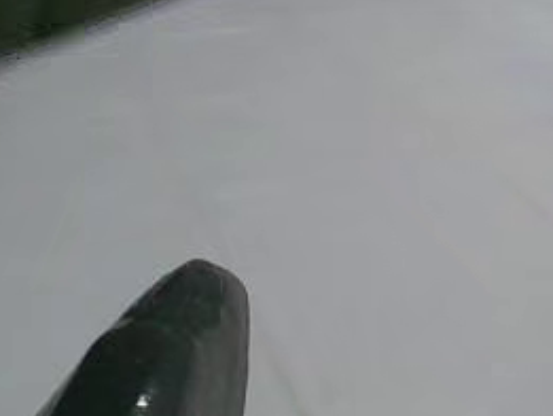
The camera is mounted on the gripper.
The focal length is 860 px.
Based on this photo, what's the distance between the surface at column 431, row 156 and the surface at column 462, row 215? From the surface at column 431, row 156 to the surface at column 462, row 215 it is 2.2 inches.
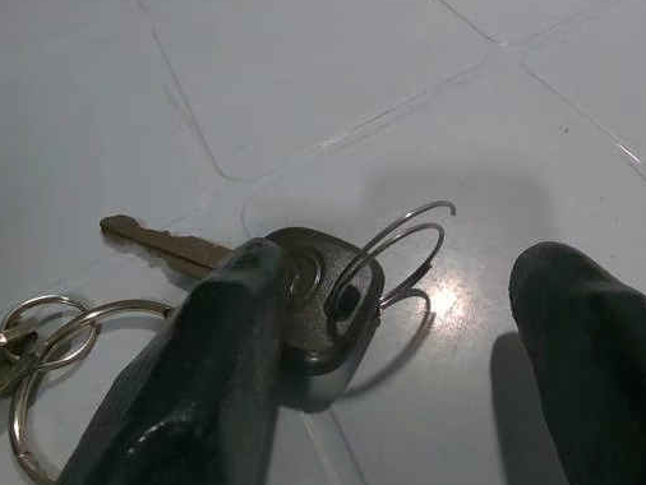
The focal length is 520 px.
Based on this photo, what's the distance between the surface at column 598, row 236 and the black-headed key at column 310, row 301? From the surface at column 598, row 236 to the black-headed key at column 310, row 301 it is 2.9 inches.
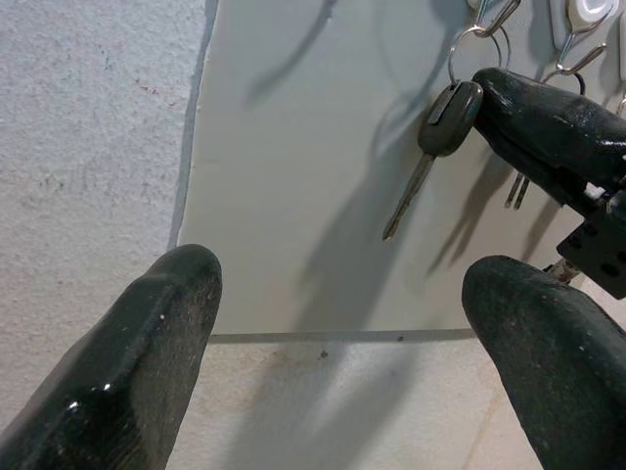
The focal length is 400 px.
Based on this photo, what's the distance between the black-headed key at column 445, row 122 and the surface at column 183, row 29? From the black-headed key at column 445, row 122 to the surface at column 183, row 29 it is 4.5 inches.
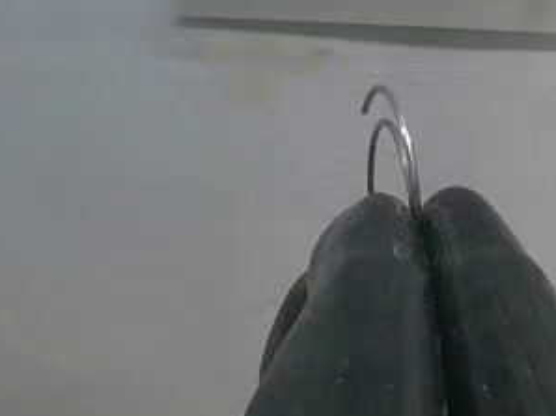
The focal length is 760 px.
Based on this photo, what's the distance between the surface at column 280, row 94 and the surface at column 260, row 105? From the surface at column 280, row 94 to the surface at column 260, row 105 it is 0.6 inches.
